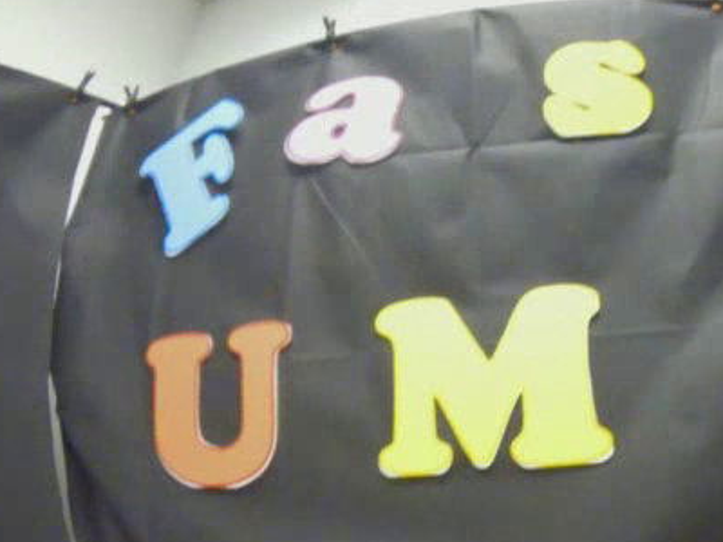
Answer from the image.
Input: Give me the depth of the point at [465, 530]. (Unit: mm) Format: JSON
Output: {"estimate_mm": 772}
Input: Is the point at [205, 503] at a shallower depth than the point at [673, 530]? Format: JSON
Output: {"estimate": false}
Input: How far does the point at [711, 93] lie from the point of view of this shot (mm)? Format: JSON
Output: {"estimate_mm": 885}
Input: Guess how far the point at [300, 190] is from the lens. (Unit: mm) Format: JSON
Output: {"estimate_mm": 1064}
